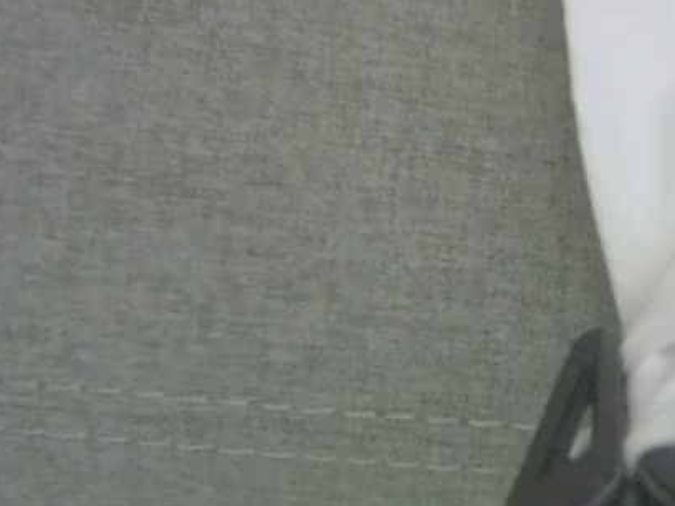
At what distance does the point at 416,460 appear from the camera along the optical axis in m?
0.153

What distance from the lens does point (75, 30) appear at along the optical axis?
6.03 inches

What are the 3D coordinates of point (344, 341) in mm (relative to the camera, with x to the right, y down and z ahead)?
(1, 16, 154)

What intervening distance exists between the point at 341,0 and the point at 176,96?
32 millimetres

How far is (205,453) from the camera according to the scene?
0.160 meters

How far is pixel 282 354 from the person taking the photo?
15.7 centimetres

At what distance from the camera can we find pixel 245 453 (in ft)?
0.525

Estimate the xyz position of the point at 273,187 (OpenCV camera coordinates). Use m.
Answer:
(-0.010, -0.011, 0.151)

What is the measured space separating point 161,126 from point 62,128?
15 millimetres

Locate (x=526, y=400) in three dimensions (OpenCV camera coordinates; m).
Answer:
(0.034, 0.027, 0.146)

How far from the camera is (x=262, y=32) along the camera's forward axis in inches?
5.86

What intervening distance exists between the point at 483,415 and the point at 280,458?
39 mm

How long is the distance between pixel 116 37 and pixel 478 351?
0.080 m

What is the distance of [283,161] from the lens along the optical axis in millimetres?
150

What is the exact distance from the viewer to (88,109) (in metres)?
0.151

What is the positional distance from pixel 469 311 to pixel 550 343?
0.016m

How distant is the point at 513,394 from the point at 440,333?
0.058ft

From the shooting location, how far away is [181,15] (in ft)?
0.496
